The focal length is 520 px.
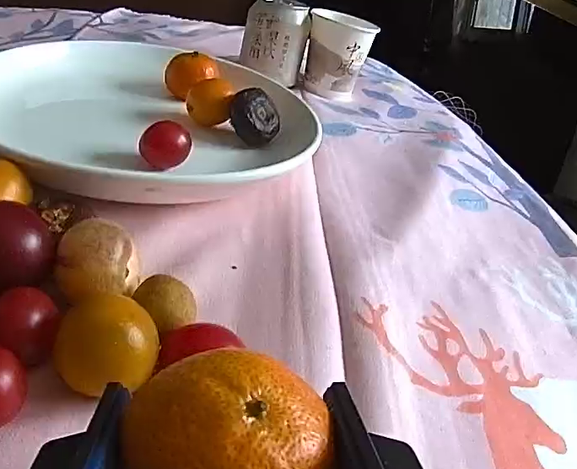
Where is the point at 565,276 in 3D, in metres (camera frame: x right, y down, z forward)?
(0.197, 0.026, 0.330)

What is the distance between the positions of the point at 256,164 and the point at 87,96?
0.503 feet

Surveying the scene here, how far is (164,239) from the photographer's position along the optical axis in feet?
0.857

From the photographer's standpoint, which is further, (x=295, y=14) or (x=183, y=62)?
(x=295, y=14)

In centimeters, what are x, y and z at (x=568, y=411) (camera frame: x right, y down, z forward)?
(14.4, 8.5, 22.4)

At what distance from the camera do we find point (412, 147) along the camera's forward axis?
1.457 ft

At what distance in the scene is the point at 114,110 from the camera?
1.202ft

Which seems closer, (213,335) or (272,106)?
(213,335)

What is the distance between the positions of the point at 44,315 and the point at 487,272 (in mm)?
255

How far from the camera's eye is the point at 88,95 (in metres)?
0.377

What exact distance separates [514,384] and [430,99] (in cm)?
44.8

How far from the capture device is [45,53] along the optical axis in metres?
0.379

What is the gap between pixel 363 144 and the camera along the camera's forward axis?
16.92 inches

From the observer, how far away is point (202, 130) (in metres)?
0.371

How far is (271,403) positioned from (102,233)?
12.9 centimetres

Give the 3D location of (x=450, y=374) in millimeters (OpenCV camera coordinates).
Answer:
(76, 63, 228)

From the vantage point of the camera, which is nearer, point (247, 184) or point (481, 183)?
point (247, 184)

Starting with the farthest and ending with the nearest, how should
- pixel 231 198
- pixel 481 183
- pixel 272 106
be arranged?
pixel 481 183 → pixel 272 106 → pixel 231 198

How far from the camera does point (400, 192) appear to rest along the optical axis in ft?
1.202

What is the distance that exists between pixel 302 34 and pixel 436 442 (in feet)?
1.370

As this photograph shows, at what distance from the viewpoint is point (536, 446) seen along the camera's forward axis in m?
0.201

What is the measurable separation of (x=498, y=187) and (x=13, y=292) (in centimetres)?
37.9

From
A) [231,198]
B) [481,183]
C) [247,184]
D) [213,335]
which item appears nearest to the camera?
[213,335]
